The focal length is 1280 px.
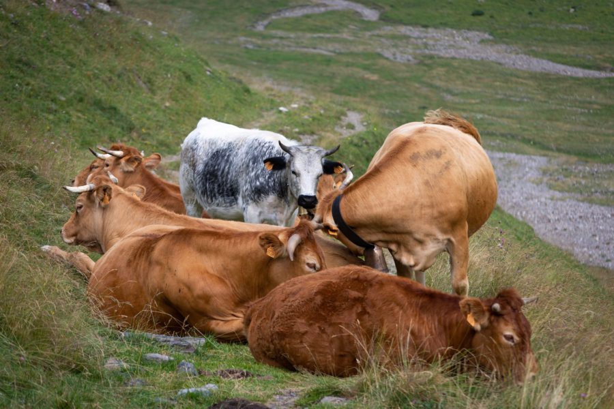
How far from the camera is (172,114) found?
36.8m

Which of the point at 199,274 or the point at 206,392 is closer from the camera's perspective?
the point at 206,392

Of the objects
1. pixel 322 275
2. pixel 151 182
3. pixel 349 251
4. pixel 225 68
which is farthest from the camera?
pixel 225 68

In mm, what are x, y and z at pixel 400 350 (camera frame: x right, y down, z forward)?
(746, 1159, 10195)

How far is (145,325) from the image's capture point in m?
13.0

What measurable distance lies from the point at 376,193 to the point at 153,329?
2747mm

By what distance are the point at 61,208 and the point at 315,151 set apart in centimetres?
445

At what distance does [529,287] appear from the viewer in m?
16.7

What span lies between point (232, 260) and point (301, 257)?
0.78 meters

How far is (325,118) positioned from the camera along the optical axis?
146 ft

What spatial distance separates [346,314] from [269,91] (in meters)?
43.6

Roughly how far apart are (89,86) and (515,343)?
24579 millimetres

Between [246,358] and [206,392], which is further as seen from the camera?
[246,358]

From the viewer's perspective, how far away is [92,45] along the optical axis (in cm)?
3681

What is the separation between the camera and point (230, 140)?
20422mm

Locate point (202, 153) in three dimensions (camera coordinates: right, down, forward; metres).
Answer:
(-1.71, -0.83, 20.92)

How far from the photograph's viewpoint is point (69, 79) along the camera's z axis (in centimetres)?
3225

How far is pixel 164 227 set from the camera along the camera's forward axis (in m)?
14.7

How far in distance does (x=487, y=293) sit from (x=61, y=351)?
8.19 meters

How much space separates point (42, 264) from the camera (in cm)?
1398

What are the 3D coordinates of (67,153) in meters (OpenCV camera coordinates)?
(-4.62, -0.99, 24.75)

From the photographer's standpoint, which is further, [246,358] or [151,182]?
[151,182]

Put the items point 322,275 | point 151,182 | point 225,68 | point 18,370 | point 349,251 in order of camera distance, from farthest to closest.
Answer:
point 225,68 → point 151,182 → point 349,251 → point 322,275 → point 18,370
